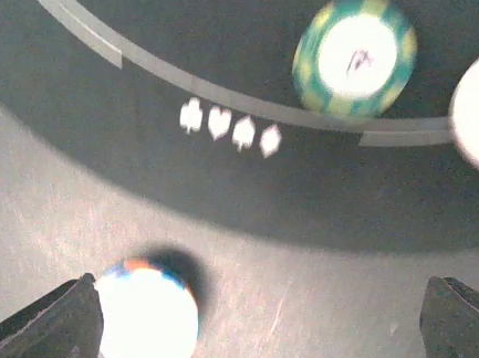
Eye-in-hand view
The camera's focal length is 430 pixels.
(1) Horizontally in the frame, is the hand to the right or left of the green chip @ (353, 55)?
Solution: left
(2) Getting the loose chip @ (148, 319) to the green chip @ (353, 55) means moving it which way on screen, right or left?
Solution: right
